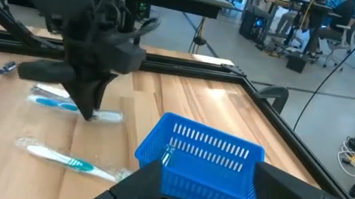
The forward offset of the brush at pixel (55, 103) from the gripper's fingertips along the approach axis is thirty centimetres.
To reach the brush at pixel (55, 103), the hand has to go left.
